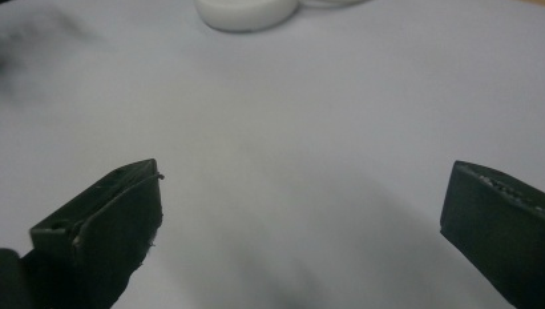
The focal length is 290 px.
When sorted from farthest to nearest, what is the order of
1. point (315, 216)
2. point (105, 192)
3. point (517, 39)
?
point (517, 39)
point (315, 216)
point (105, 192)

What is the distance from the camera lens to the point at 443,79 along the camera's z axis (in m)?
0.234

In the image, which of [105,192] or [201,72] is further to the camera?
[201,72]

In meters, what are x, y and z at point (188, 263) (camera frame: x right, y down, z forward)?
(-0.047, 0.061, 0.161)

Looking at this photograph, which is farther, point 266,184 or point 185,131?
point 185,131

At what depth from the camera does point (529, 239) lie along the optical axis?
63 mm

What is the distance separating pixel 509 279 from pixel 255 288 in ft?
0.368

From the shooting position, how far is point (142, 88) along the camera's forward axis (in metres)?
0.260

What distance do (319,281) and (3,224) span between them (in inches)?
8.05

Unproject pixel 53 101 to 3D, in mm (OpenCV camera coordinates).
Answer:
(-200, -48, 260)

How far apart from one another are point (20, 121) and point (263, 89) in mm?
213

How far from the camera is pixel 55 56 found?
0.308 m

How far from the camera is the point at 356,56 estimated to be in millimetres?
262

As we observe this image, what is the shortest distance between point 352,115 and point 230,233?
0.124m

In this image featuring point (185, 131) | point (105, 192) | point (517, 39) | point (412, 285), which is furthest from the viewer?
point (517, 39)

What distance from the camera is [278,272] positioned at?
154 millimetres

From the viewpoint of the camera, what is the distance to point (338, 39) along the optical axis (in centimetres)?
28.1

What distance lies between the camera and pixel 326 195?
180mm

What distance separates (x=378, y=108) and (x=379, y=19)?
0.132 meters

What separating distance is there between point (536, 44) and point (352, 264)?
259 millimetres

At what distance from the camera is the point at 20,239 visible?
179mm

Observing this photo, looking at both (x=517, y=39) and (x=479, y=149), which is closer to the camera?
(x=479, y=149)

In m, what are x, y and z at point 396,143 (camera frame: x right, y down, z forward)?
(0.086, -0.008, 0.199)
